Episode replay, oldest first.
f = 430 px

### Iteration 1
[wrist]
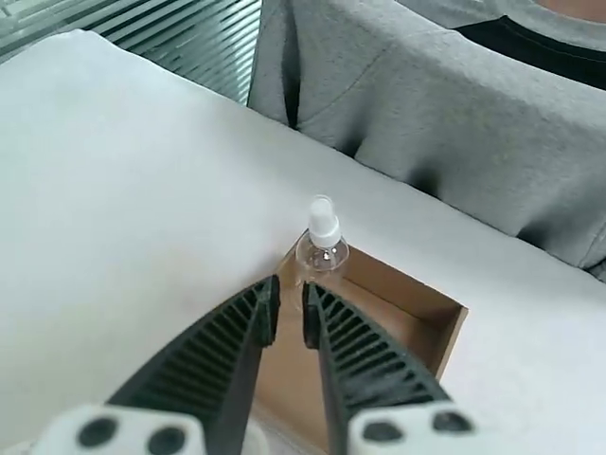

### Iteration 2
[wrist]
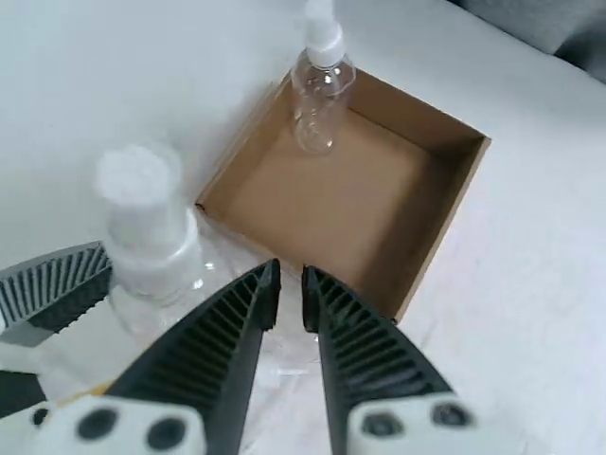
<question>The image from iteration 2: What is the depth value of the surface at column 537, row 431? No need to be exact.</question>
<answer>30 centimeters</answer>
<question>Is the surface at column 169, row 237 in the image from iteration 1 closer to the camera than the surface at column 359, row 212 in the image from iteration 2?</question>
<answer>no</answer>
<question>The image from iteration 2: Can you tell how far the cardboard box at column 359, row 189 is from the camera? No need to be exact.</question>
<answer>37 centimeters</answer>
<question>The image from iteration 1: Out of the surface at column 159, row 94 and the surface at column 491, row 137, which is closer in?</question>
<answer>the surface at column 491, row 137</answer>
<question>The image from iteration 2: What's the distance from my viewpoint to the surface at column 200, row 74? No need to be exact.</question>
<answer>40 centimeters</answer>
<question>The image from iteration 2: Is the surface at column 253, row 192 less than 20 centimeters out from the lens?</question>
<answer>no</answer>
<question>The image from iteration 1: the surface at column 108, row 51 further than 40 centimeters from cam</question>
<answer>yes</answer>
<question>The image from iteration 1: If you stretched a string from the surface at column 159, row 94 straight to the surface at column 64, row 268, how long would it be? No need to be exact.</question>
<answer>29 centimeters</answer>
